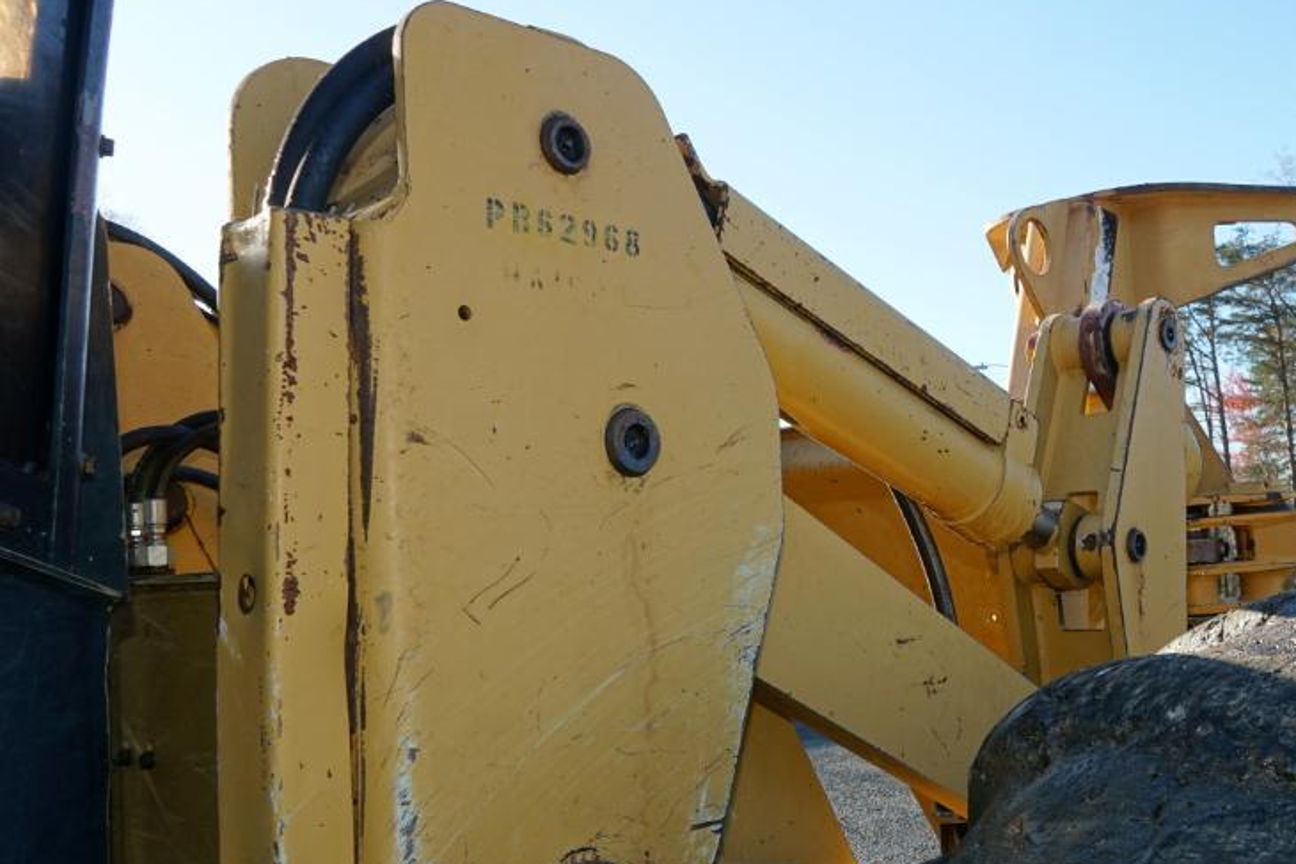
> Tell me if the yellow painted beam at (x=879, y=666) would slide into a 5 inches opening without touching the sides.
No
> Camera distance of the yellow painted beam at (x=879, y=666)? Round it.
Around 257 centimetres
